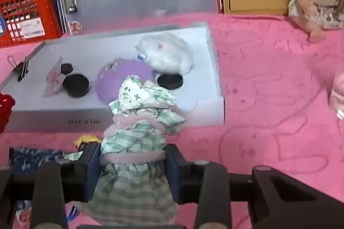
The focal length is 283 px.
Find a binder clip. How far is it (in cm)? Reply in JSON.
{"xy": [22, 68], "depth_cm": 42.1}
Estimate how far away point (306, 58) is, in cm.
35.4
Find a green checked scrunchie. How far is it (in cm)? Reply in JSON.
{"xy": [141, 128], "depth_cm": 13.8}
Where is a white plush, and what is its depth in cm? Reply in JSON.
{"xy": [167, 52], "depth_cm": 35.1}
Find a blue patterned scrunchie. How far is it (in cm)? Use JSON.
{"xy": [33, 156], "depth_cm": 23.2}
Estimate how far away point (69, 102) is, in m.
0.366
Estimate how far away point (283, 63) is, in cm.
35.6
